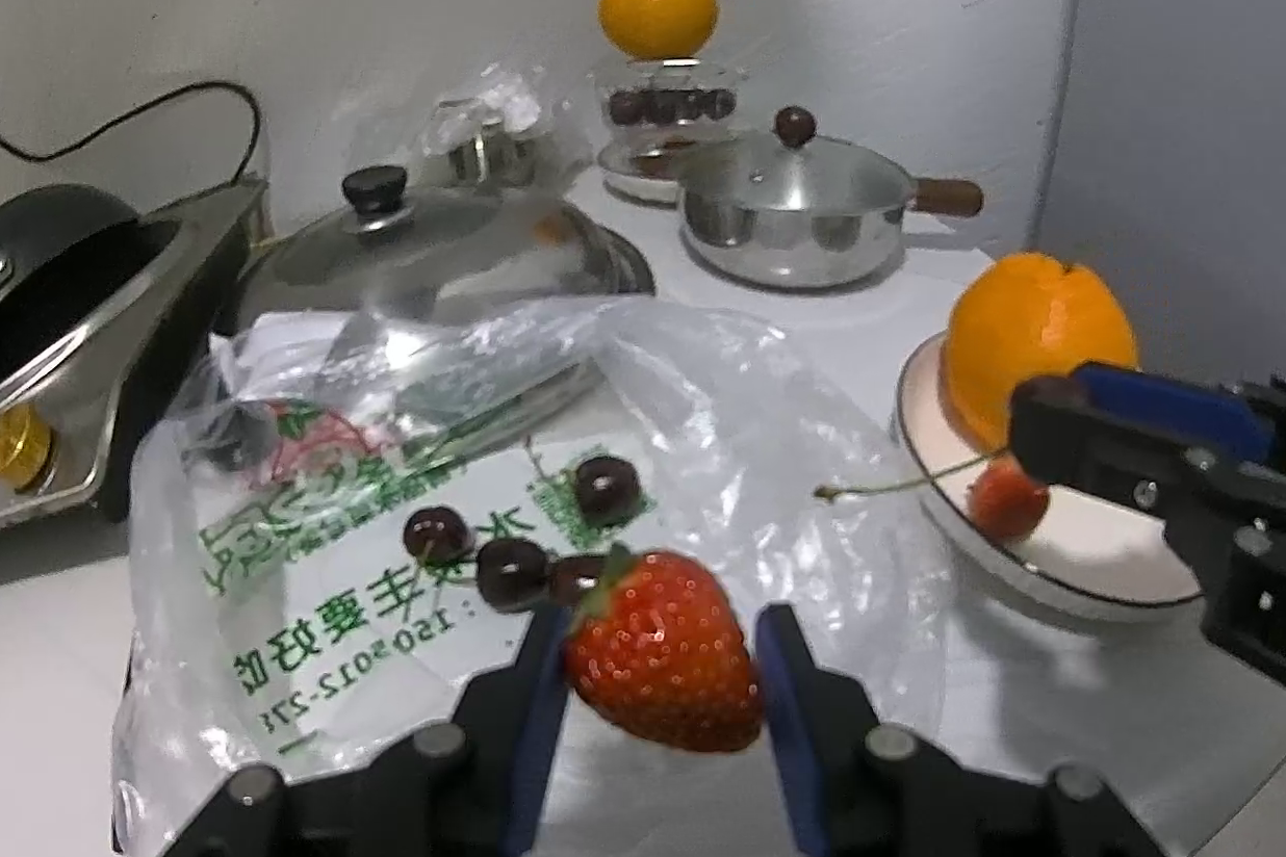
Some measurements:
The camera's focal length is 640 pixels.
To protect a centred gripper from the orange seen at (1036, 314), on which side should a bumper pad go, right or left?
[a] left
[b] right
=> b
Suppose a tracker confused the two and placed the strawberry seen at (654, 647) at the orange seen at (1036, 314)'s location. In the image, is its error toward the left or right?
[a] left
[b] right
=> b
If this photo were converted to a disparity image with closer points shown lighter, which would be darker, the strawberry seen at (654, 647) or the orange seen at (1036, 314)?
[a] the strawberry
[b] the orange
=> b
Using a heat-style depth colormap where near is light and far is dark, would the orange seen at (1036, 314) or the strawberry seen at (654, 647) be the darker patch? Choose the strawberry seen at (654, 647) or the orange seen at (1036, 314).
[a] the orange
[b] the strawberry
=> a
